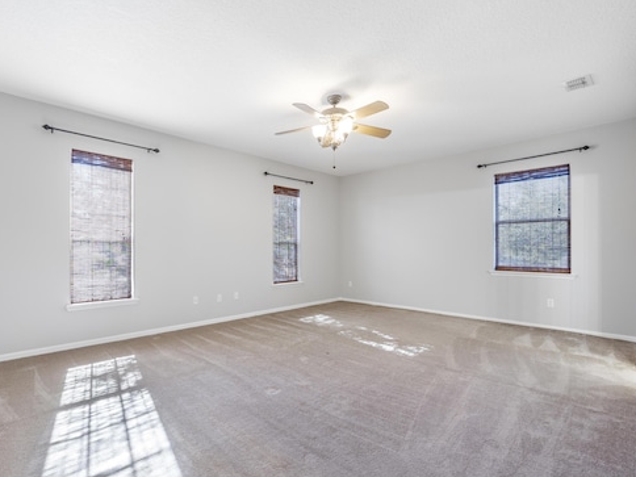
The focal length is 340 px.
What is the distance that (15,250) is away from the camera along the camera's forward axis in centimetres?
331

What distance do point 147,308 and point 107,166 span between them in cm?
196

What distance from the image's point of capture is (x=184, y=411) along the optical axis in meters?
2.42

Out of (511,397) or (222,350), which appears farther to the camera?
(222,350)

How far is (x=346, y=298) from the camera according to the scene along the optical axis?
7.74 m

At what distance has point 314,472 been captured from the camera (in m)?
1.85

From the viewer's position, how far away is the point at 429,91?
12.3 feet

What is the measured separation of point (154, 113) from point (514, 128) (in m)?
4.74

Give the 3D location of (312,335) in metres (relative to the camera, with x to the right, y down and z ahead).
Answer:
(-0.12, 1.35, 4.69)

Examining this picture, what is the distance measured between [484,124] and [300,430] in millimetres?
4388

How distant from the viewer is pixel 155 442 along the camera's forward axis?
6.62 ft

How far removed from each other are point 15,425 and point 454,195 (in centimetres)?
644

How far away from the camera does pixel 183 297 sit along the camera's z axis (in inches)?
191

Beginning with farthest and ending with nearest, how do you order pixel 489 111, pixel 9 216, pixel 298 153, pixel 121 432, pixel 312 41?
pixel 298 153 → pixel 489 111 → pixel 9 216 → pixel 312 41 → pixel 121 432

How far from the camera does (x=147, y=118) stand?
4138mm

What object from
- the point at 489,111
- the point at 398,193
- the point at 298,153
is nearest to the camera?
the point at 489,111

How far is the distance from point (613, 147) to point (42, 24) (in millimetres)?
6455

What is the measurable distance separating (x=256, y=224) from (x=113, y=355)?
3160 millimetres

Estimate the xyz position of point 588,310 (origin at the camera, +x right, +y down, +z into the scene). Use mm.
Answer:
(3627, 999, 5130)

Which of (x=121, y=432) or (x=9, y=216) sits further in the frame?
(x=9, y=216)

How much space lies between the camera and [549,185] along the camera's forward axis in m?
5.50

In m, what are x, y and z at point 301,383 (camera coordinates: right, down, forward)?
(-0.17, 1.32, 3.07)
